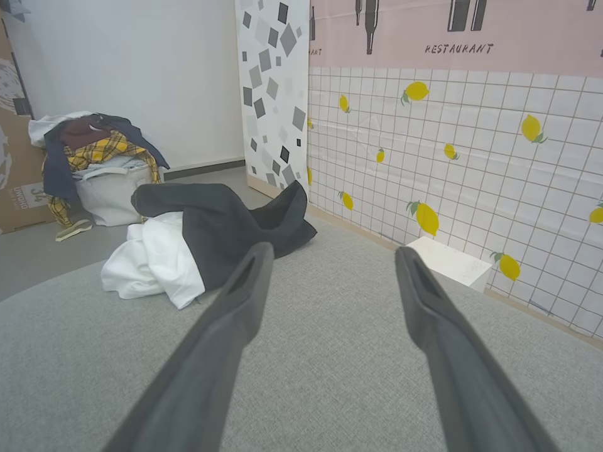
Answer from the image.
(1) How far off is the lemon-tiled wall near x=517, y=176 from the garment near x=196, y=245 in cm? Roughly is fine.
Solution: 71
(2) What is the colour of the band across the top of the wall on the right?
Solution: The band is pale pink.
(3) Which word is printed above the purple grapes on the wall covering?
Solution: The fruits are yellow lemons; the word is "RESTAURANT".
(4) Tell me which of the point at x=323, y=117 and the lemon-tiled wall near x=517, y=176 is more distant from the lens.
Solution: point at x=323, y=117
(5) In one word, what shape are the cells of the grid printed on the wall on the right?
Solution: Square
